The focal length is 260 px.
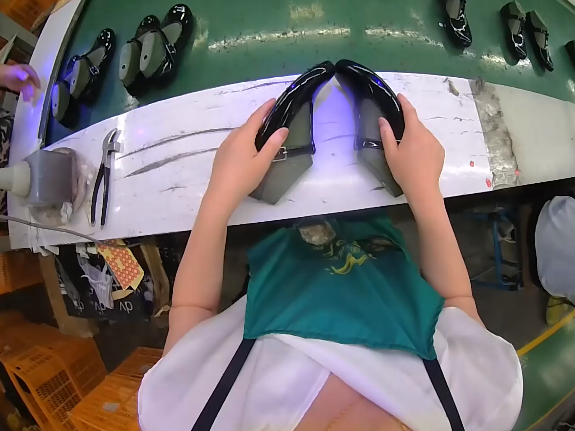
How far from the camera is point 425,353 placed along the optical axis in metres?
0.206

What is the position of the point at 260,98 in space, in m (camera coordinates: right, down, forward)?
(-0.050, -0.199, 0.407)

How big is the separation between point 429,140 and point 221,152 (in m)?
0.285

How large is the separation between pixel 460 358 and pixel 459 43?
69.9 cm

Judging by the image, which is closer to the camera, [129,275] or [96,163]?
[96,163]

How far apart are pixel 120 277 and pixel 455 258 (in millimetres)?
731

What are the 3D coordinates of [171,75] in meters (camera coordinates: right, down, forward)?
(-0.260, -0.296, 0.455)

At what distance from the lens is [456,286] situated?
0.330 m

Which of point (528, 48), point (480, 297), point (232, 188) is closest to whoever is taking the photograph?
point (232, 188)

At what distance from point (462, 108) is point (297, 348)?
50.5 cm

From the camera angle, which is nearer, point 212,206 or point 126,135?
point 212,206

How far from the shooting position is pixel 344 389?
0.607 feet

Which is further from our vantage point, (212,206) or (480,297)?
(480,297)

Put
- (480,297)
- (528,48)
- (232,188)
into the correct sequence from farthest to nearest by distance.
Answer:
(480,297) → (528,48) → (232,188)

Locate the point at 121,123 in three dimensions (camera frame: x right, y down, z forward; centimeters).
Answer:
(-34.5, -18.2, 42.1)

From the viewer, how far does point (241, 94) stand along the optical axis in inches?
16.07

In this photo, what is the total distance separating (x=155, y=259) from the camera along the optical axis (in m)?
0.671

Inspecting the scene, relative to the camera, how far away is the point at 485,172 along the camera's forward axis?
38.7 cm

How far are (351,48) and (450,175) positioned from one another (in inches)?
13.09

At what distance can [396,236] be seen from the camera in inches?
23.74

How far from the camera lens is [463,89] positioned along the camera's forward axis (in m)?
0.390

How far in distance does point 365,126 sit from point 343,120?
2.36 inches

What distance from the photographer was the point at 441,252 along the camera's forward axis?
32.5 cm
